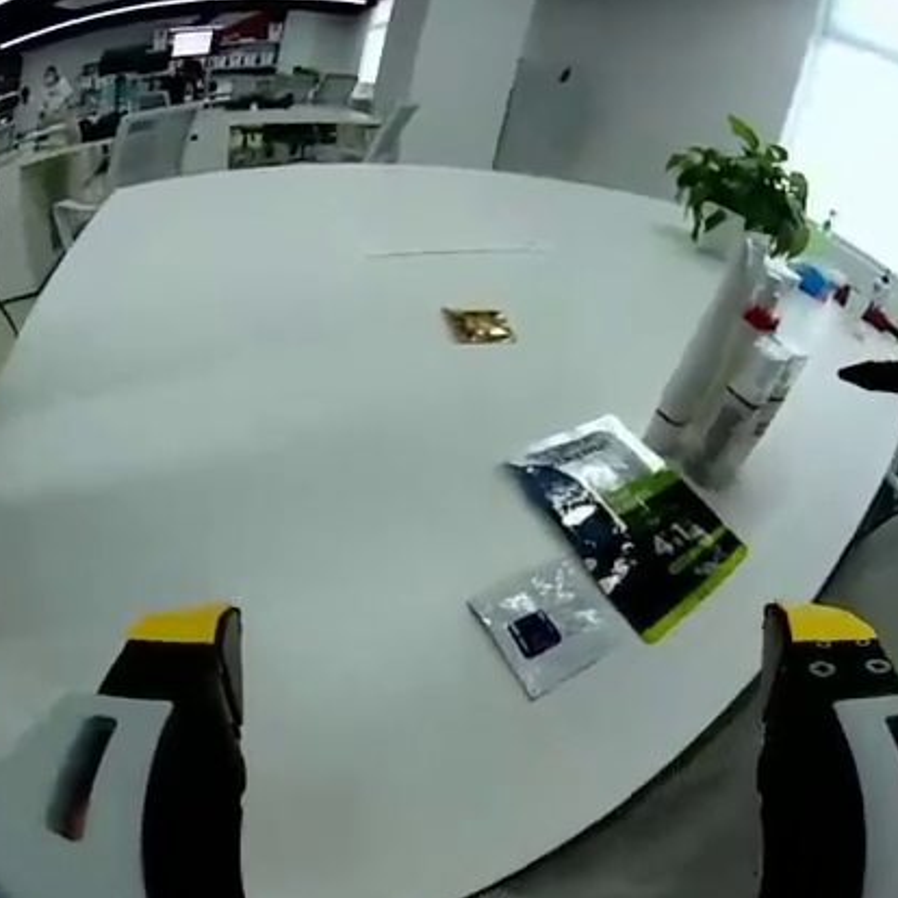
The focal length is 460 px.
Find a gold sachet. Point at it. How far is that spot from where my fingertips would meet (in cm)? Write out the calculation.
Where the fingertips would meet: at (492, 578), depth ≈ 12.4 cm
Gold sachet: at (478, 326), depth ≈ 45.4 cm
Forward = object depth − fingertip depth = 45.4 − 12.4 = 33.0 cm
Right of the fingertips ≈ -2.1 cm
Down from the fingertips ≈ -12.6 cm
Straight-line distance = √(forward² + right² + down²) = √(33.0² + (-2.1)² + (-12.6)²) = 35.4 cm
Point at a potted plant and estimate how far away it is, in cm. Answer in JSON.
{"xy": [747, 196], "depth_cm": 85.1}
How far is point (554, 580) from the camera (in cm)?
24.8
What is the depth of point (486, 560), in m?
0.250
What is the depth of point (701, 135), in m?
2.303
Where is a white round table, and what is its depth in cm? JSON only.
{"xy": [233, 404], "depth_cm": 29.6}
